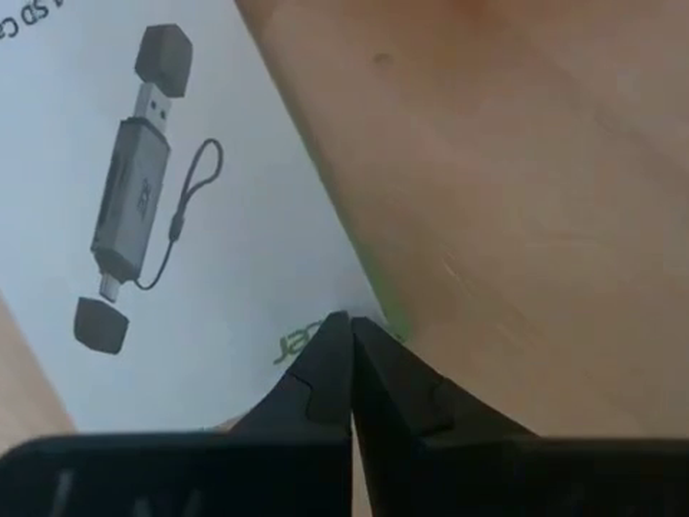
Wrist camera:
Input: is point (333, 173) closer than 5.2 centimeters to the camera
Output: no
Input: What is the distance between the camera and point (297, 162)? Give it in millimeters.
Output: Approximately 101 millimeters.
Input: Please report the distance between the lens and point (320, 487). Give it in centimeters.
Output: Maybe 3.6 centimeters.
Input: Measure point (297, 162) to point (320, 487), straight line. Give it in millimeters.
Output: That's roughly 76 millimeters.
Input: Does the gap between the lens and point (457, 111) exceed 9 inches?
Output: no
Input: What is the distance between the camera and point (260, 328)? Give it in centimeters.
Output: 10.3 centimeters.
